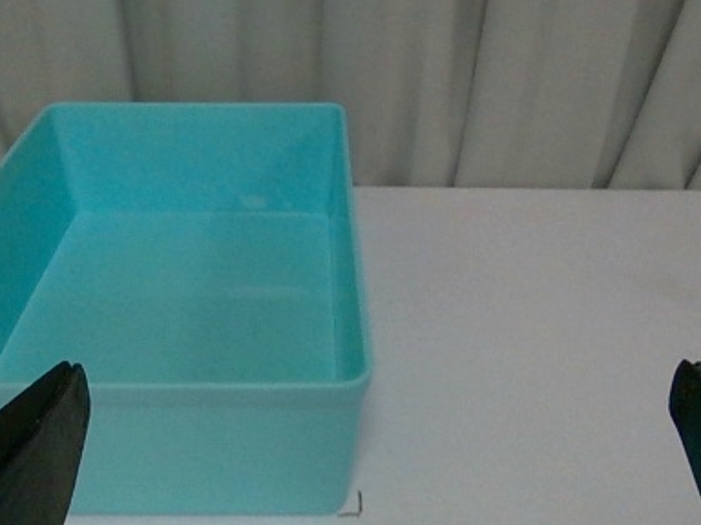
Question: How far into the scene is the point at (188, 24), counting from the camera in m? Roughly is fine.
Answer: 0.55

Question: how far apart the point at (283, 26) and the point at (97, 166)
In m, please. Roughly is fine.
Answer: 0.19

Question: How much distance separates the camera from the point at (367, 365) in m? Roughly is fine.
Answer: 0.32

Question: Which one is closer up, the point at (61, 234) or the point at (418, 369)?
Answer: point at (418, 369)

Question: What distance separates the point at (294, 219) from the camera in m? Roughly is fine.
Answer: 0.63

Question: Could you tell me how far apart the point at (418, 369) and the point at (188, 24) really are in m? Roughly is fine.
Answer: 0.31

